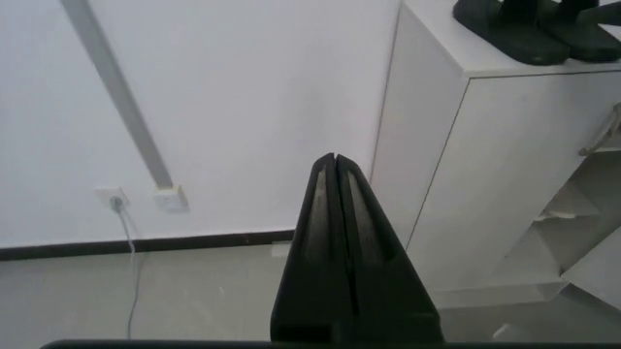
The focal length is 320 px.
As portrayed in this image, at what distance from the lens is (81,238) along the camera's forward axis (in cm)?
84.2

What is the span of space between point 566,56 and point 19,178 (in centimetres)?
97.0

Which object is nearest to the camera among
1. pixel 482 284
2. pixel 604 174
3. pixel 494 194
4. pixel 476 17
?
pixel 476 17

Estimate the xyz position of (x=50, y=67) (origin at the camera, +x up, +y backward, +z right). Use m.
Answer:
(0.187, -0.524, -0.425)

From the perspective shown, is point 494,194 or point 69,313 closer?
point 494,194

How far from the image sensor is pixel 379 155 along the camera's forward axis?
2.159 ft

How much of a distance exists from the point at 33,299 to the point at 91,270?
14.0cm

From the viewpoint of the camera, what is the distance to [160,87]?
0.562m

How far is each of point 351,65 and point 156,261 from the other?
0.724 m

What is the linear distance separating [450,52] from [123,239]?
0.880 meters

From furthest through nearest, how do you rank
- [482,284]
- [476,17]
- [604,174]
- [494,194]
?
1. [482,284]
2. [604,174]
3. [494,194]
4. [476,17]

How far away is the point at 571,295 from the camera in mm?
828

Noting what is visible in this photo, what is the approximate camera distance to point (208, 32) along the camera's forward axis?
505mm

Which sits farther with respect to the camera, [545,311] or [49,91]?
[545,311]

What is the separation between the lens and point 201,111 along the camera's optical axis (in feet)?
1.968

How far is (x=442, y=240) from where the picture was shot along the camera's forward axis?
1.781 feet

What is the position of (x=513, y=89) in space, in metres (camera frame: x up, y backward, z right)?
(0.096, -0.335, 0.220)

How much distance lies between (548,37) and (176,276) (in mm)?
897

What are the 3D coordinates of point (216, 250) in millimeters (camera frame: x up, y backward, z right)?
(-199, -894, -255)

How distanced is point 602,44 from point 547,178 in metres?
0.190

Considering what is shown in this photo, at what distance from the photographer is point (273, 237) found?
2.910 feet

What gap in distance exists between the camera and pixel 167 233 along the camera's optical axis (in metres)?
0.849

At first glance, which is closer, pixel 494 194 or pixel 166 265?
pixel 494 194
